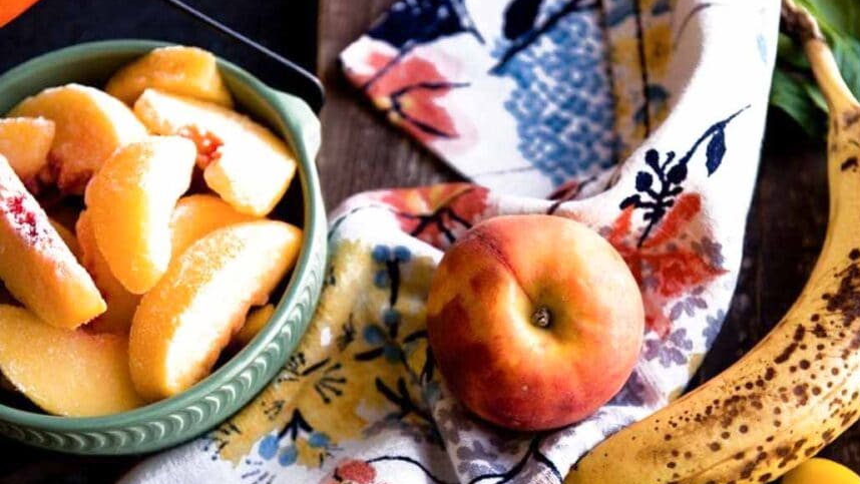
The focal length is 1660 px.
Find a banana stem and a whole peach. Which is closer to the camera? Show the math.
Banana stem: pixel (819, 56), depth ≈ 61.7 cm
Whole peach: pixel (534, 321), depth ≈ 55.9 cm
Comparison: 55.9 < 61.7
Answer: whole peach
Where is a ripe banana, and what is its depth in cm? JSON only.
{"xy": [804, 344], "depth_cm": 55.9}
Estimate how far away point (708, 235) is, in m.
0.595
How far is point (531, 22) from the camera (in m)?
0.667
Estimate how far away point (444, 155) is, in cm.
64.5
